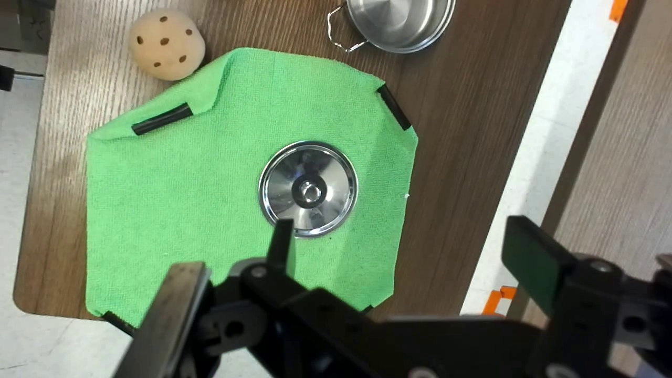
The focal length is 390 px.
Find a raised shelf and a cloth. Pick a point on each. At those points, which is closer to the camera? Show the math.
Raised shelf: pixel (619, 168), depth ≈ 39.9 cm
Cloth: pixel (178, 194), depth ≈ 34.8 cm
Comparison: 34.8 < 39.9
Answer: cloth
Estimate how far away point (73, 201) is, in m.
0.330
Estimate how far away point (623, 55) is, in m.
0.372
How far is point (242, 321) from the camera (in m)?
0.114
